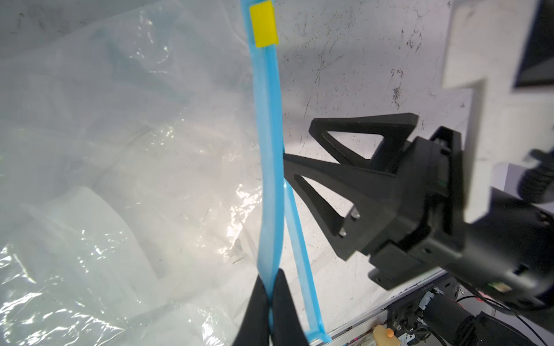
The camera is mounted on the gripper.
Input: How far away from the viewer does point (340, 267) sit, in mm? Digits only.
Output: 288
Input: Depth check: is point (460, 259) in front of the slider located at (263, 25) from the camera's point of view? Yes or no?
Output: No
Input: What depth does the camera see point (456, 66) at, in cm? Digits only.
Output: 7.6
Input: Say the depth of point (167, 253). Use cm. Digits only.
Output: 19.4
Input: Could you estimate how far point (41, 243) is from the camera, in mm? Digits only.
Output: 157
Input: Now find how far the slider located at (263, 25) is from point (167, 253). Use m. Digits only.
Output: 0.204
